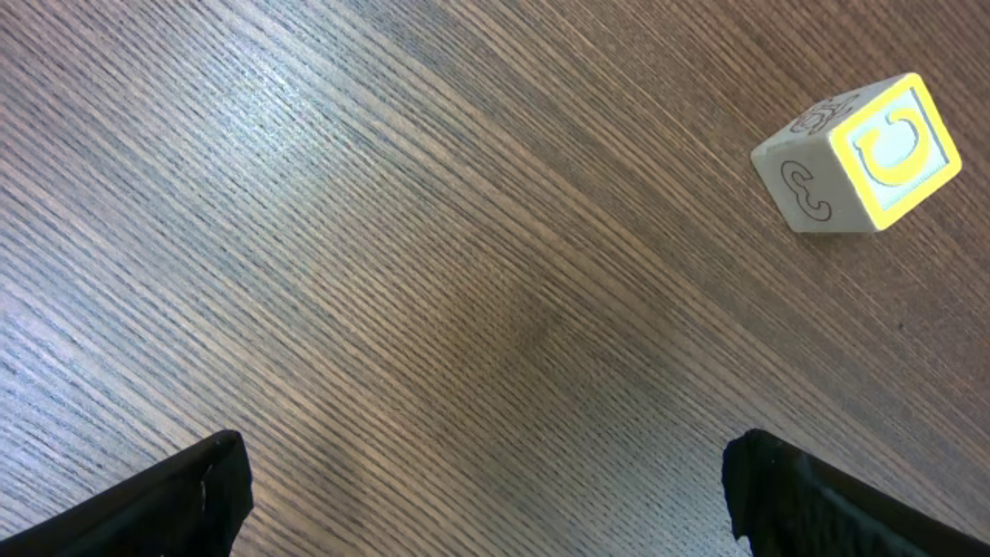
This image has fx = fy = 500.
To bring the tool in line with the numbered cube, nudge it right.
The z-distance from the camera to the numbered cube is 5.0 in.
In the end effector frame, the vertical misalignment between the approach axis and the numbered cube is 1.8 in up.
